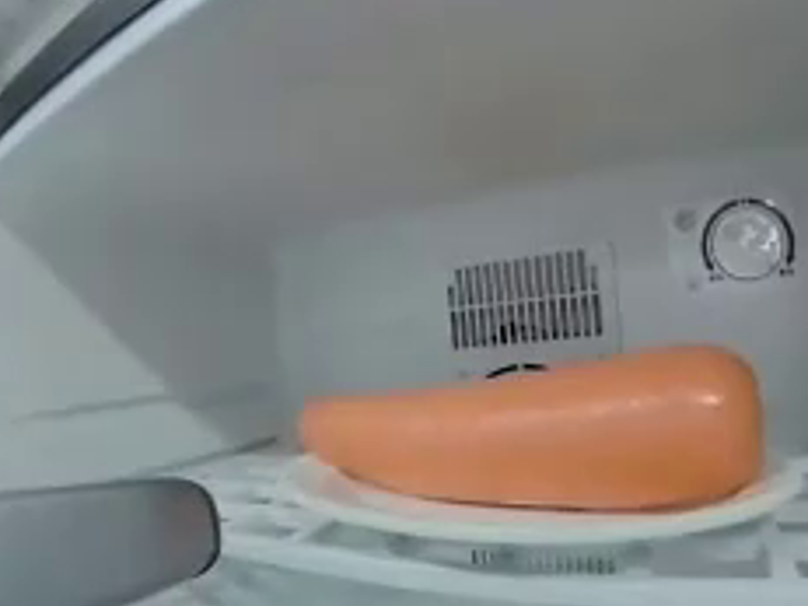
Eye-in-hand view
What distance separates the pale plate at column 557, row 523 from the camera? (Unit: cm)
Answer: 14.8
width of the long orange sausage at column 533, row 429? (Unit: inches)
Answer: 1.6
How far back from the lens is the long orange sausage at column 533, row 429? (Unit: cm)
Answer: 15.4
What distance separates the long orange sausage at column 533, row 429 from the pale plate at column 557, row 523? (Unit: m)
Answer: 0.029
